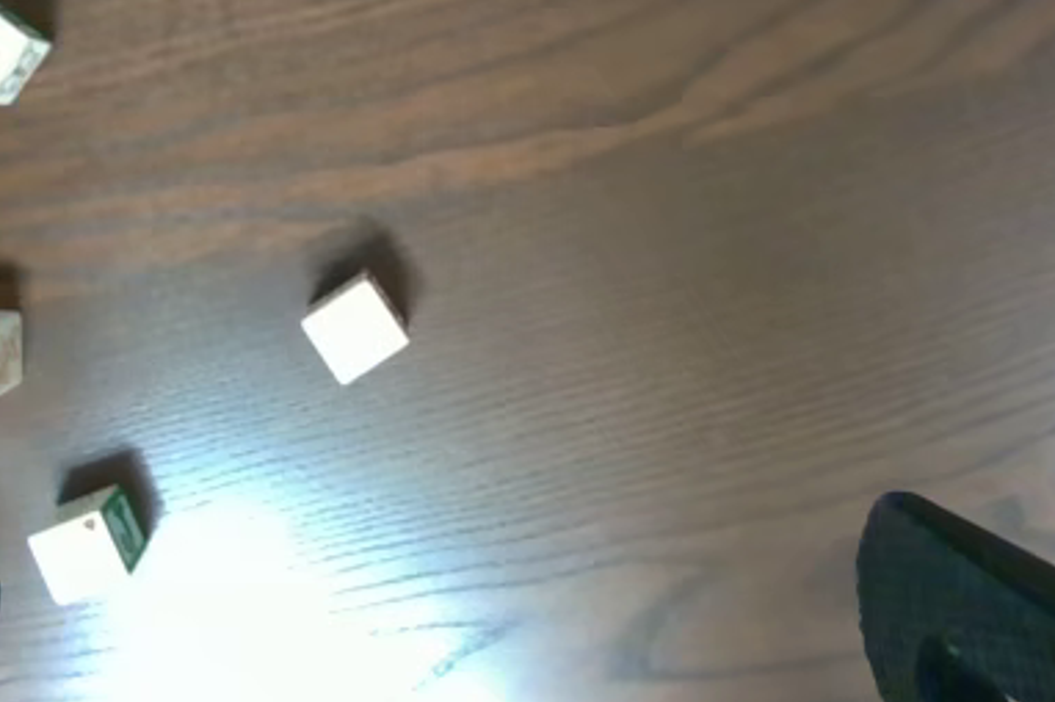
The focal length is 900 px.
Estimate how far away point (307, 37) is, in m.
0.359
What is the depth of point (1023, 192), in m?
0.369
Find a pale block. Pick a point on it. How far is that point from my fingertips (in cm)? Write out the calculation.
Where the fingertips would meet: at (406, 566), depth ≈ 9.5 cm
Pale block: at (352, 324), depth ≈ 33.9 cm
Forward = object depth - fingertip depth = 33.9 - 9.5 = 24.4 cm
Right of the fingertips ≈ -2.1 cm
Down from the fingertips ≈ -0.2 cm
Straight-line distance = √(forward² + right² + down²) = √(24.4² + (-2.1)² + (-0.2)²) = 24.5 cm
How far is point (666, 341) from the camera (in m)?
0.373
